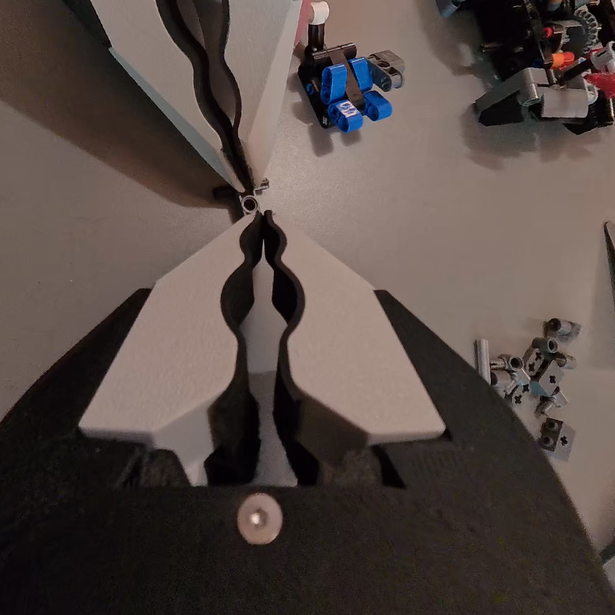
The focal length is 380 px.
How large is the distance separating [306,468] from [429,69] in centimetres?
20.5

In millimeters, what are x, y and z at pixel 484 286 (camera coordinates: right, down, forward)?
(89, -14, 208)

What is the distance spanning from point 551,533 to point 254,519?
4.0 cm

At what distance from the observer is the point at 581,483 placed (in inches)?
9.02

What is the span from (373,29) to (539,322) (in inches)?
6.96

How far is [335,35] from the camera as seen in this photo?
175mm

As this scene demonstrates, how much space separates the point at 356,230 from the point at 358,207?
1.1cm

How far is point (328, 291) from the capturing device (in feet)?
0.314

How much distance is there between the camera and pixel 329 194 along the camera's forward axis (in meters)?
0.172

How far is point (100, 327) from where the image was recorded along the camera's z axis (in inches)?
3.15

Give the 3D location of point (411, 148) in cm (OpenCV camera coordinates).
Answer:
(5.2, -8.3, 19.2)

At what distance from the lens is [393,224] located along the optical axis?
18.6cm

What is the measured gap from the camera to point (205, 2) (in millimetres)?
147

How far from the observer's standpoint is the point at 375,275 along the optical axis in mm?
182

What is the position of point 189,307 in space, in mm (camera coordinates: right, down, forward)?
(-28, -1, 87)

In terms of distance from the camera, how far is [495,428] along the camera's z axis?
0.237 feet
